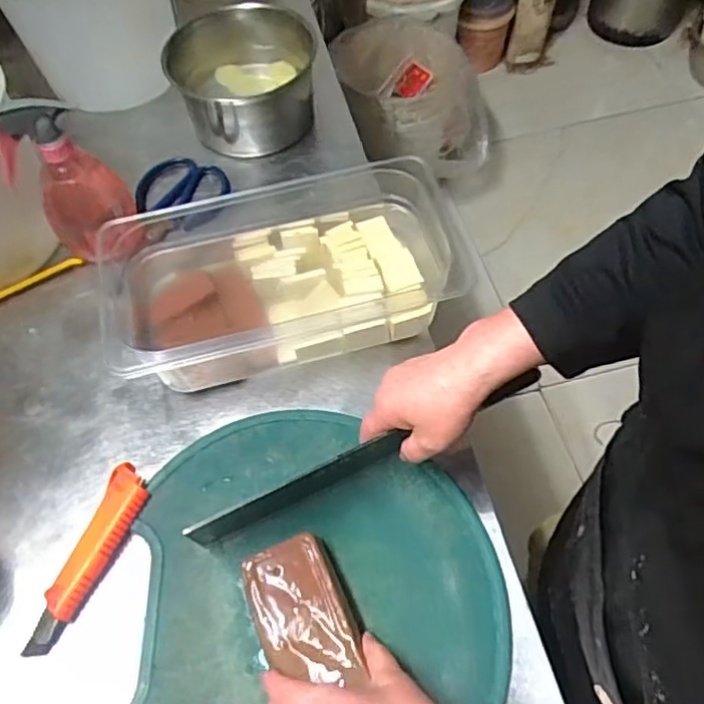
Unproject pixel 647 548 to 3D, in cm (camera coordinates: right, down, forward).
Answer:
(13.1, 8.7, 28.6)

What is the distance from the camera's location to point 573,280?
42.4cm

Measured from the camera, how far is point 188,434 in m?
0.59

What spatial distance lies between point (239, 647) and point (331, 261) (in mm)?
346

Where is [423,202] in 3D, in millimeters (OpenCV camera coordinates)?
(69, -145, 620)

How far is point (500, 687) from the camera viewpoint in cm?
46.6

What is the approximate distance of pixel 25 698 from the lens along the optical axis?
496 mm

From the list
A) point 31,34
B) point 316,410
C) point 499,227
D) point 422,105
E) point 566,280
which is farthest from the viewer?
point 499,227

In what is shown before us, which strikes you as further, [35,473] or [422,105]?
[422,105]

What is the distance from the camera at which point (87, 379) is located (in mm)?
625

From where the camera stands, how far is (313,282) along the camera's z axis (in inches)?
24.18

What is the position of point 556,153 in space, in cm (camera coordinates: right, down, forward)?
(57.3, -55.6, 180.6)

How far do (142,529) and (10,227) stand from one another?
335mm

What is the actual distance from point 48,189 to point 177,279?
0.501ft

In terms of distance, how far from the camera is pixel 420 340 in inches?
24.80

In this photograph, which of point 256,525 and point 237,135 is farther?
point 237,135

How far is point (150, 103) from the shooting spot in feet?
2.61

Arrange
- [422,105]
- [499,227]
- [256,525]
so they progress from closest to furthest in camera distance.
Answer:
[256,525]
[422,105]
[499,227]

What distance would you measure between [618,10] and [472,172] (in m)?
0.72

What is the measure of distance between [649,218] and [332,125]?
46.9 centimetres

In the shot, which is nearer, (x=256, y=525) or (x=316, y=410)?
(x=256, y=525)

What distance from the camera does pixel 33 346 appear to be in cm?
65.3
